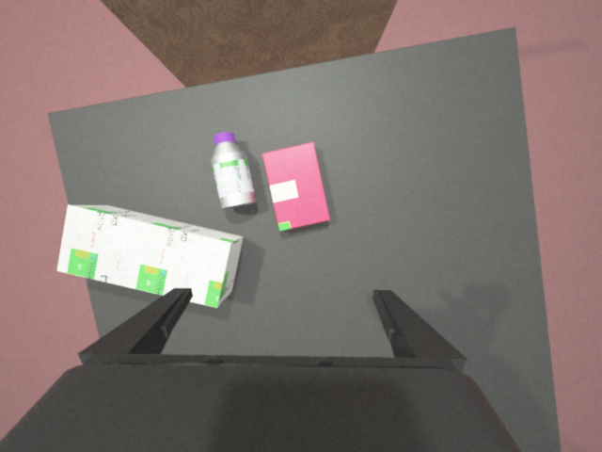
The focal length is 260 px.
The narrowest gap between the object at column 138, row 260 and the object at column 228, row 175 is 3.8 cm.
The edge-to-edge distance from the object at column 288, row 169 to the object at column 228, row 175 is 2.4 cm.
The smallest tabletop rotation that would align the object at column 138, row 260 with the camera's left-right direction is 13 deg.
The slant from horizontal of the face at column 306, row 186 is 0 deg.
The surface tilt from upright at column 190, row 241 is 90 deg.
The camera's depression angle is 86 deg.
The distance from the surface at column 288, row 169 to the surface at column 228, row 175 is 8.5 cm.
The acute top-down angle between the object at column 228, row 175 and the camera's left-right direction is 78 deg.
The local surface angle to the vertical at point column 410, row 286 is 90 deg.
